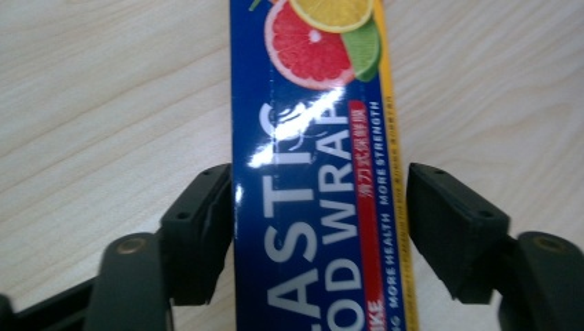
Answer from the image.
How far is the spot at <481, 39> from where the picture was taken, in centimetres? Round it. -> roughly 17 cm
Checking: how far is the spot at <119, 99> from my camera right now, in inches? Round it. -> roughly 5 in
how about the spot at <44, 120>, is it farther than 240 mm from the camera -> no
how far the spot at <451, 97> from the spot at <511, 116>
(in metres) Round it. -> roughly 0.04 m
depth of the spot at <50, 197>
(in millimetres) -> roughly 120 mm
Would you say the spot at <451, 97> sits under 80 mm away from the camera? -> no
